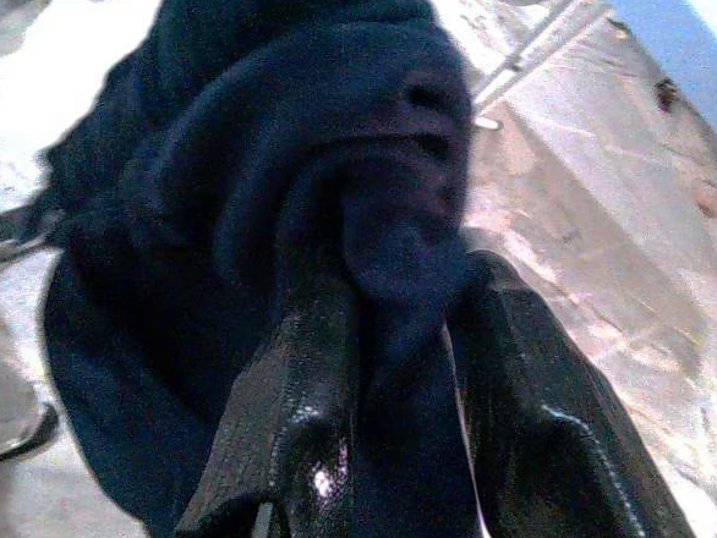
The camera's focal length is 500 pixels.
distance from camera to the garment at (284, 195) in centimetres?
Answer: 8.7
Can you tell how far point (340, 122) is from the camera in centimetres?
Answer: 7.8
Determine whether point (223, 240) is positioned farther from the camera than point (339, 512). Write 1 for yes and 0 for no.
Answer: 1
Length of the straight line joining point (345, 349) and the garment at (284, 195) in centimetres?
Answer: 3.2
